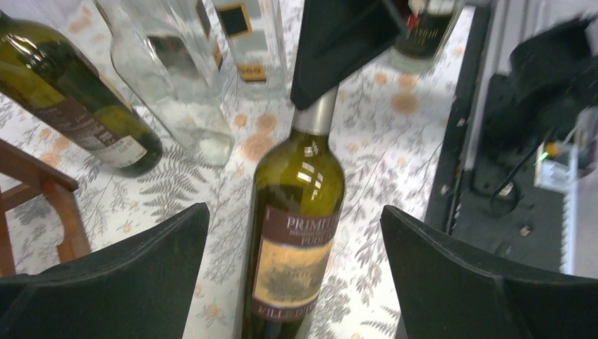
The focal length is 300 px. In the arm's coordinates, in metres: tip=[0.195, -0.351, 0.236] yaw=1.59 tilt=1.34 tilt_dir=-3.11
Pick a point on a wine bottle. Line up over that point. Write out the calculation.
Wine bottle: pixel (53, 81)
Spot straight below the gripper: (303, 248)
Gap right in the image ~ -0.221 m
Gap up in the image ~ 0.142 m
Image right, in the arm's axes = (cos(yaw), sin(yaw)) = (cos(1.59), sin(1.59)) = (-0.019, 1.000)
Image up, in the arm's axes = (-sin(yaw), cos(yaw)) = (-1.000, -0.019)
Move = gap right * image right + gap up * image up = -0.221 * (-0.019, 1.000) + 0.142 * (-1.000, -0.019) = (-0.138, -0.224) m
New position = tip + move = (0.195, -0.351) + (-0.138, -0.224) = (0.057, -0.575) m
Distance to move = sqrt((-0.138)**2 + (-0.224)**2) = 0.263 m
Lined up already (within 0.02 m)? 0.263 >= 0.02, so no
